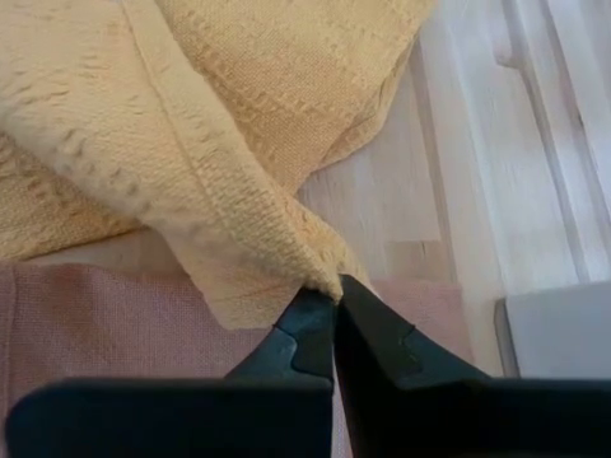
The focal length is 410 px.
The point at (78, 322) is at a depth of 15.8 cm.
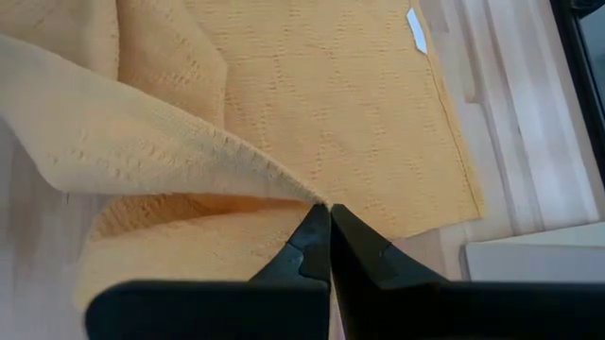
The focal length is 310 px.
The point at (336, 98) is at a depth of 33.8 cm.
